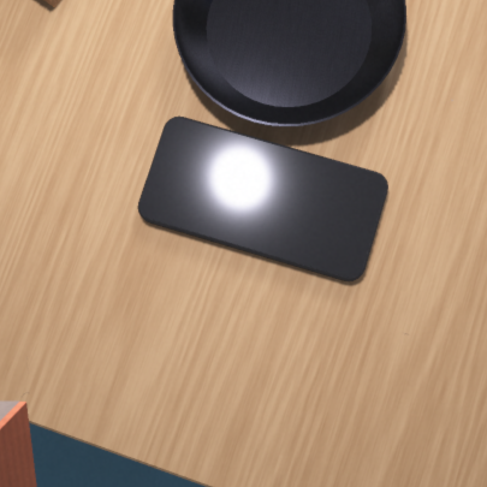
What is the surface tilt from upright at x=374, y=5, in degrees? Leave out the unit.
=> 57
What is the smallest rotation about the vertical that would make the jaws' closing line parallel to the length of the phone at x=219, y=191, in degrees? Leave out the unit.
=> 16
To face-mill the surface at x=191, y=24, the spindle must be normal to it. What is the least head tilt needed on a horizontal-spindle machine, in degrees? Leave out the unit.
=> 53
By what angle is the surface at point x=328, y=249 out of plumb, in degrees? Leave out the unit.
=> 90
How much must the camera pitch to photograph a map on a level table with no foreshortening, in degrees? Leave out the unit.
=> 11
